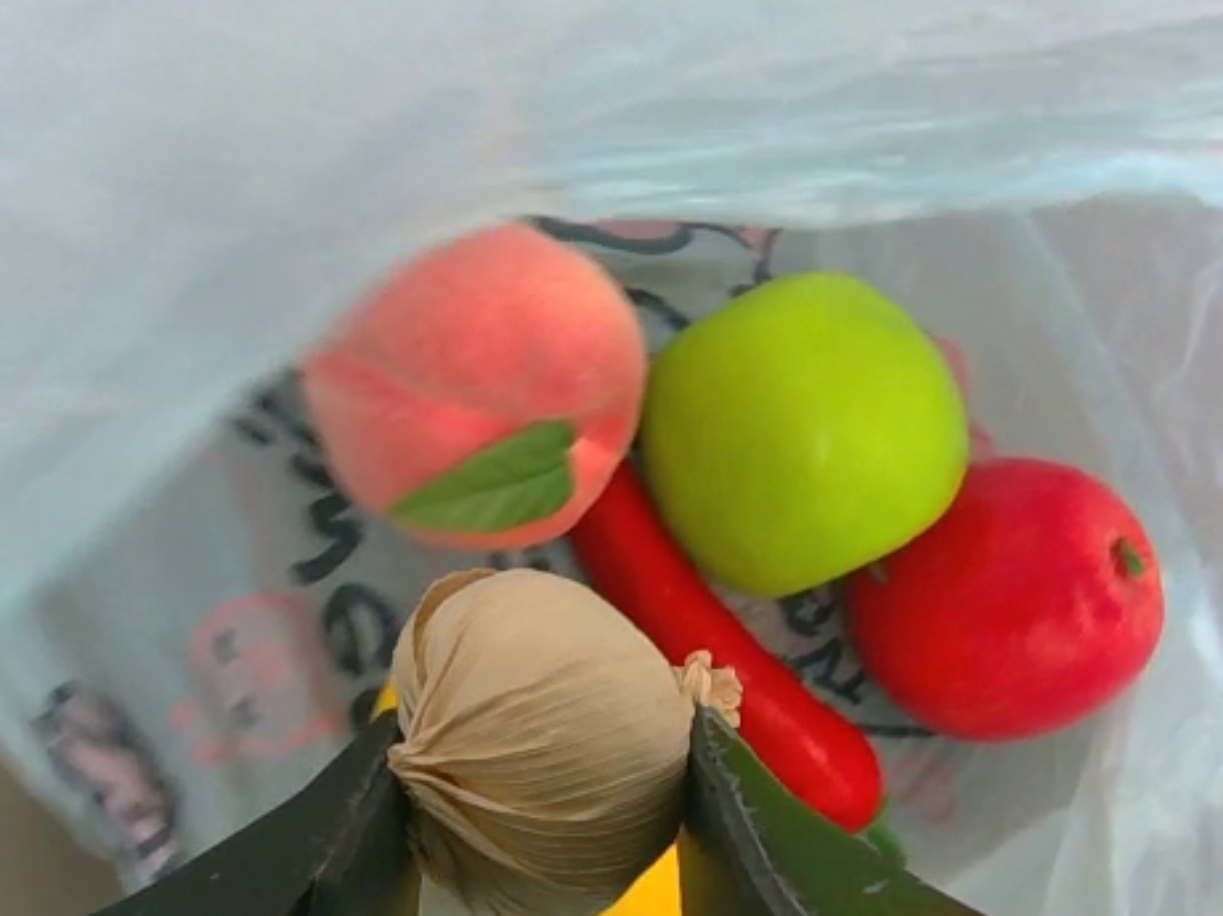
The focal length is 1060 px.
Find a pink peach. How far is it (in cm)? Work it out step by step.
Location: (502, 333)
Endpoints: (369, 508), (604, 273)
Apparent size = √((604 − 369)² + (508 − 273)²) = 332 px
True size ≈ 7.3 cm
Depth = focal length × true size / apparent size = 1060 × 7.3 / 332 = 23.3 cm
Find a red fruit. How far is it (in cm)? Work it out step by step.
Location: (1014, 614)
Endpoints: (906, 709), (1125, 504)
Apparent size = √((1125 − 906)² + (709 − 504)²) = 300 px
True size ≈ 7.9 cm
Depth = focal length × true size / apparent size = 1060 × 7.9 / 300 = 27.9 cm
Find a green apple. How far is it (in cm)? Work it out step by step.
Location: (802, 426)
Endpoints: (656, 503), (943, 359)
Apparent size = √((943 − 656)² + (503 − 359)²) = 321 px
True size ≈ 7.7 cm
Depth = focal length × true size / apparent size = 1060 × 7.7 / 321 = 25.4 cm
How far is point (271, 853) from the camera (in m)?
0.096
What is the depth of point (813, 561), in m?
0.251
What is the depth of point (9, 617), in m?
0.215
